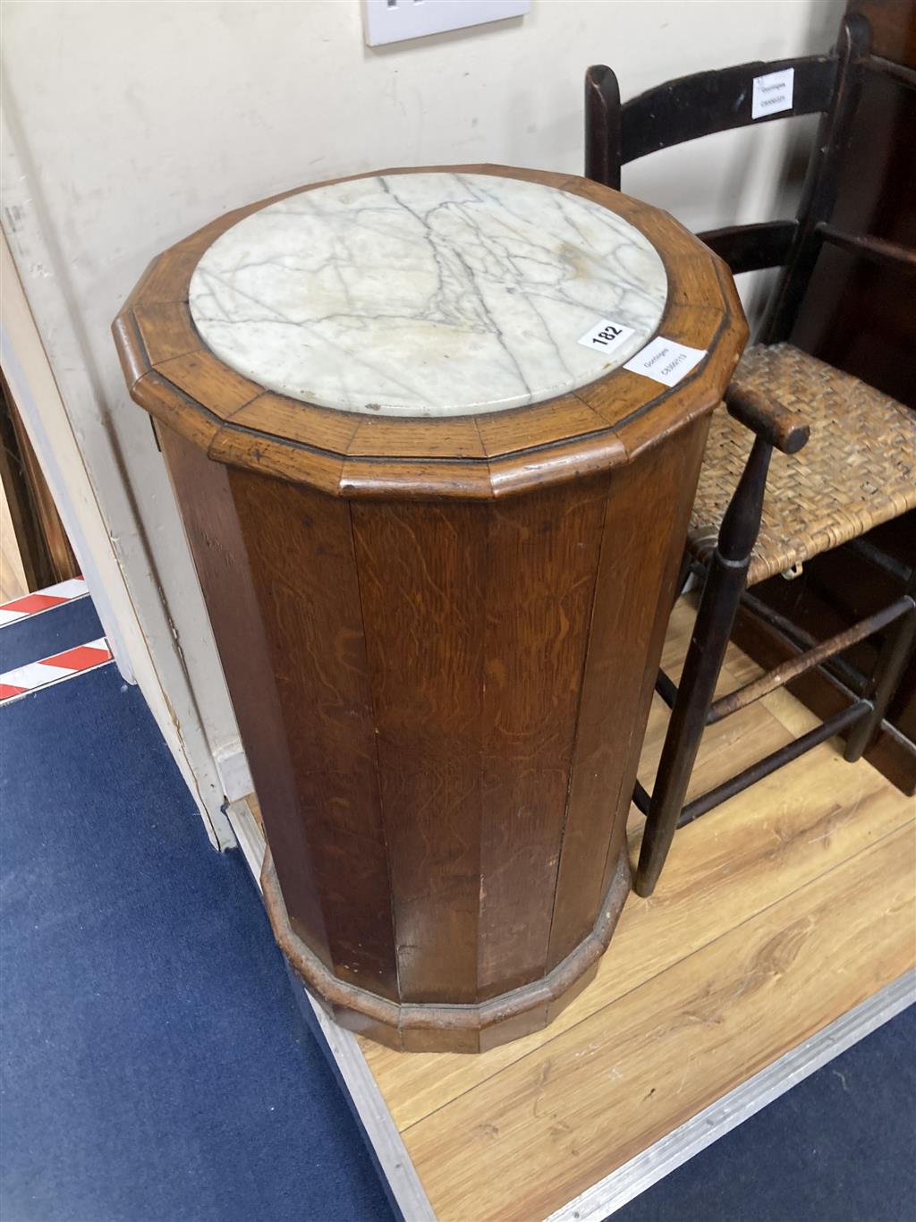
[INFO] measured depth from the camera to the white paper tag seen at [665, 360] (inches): 35.4
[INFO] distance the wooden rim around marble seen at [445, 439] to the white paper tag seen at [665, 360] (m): 0.167
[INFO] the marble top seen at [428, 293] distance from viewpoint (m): 0.941
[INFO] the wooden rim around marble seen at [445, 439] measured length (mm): 379
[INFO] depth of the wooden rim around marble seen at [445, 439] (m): 0.840
